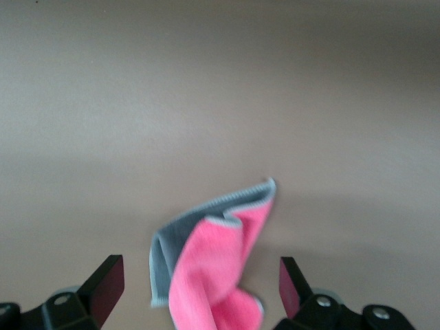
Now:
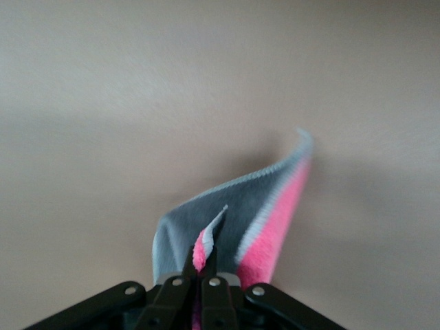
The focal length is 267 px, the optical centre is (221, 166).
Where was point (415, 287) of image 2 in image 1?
[348, 271]
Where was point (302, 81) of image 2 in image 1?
[253, 120]
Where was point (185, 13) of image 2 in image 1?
[171, 76]
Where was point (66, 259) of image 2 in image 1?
[81, 259]
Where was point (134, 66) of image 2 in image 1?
[136, 112]
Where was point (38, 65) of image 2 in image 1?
[68, 113]
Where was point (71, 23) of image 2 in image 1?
[92, 84]
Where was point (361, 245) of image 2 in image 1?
[305, 239]
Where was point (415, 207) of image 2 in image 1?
[342, 208]
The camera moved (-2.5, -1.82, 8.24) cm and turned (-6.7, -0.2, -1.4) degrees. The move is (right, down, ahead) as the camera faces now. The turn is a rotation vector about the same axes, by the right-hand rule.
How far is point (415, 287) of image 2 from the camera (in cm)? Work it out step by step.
Match in image 1: (348, 271)
Lens distortion: small
Without the rotation = (348, 271) rotated by (6.7, 0.2, 1.4) degrees = (342, 239)
Shift in x = 342 − 415 = -73 px
Pixels from centre = 342 − 221 = 121 px
Depth = (focal length × move right − pixels from centre × move ahead) ÷ shift = (267 × (-2.5) − 121 × 8.24) ÷ (-73) = (-667.5 − 997.04) ÷ (-73) = -1664.54 ÷ (-73) = 22.8 cm
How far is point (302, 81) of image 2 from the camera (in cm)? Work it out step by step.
Match in image 1: (253, 120)
Lens distortion: small
Without the rotation = (253, 120) rotated by (6.7, 0.2, 1.4) degrees = (256, 88)
Shift in x = 256 − 302 = -46 px
Pixels from centre = 256 − 221 = 35 px
Depth = (focal length × move right − pixels from centre × move ahead) ÷ shift = (267 × (-2.5) − 35 × 8.24) ÷ (-46) = (-667.5 − 288.4) ÷ (-46) = -955.9 ÷ (-46) = 20.8 cm
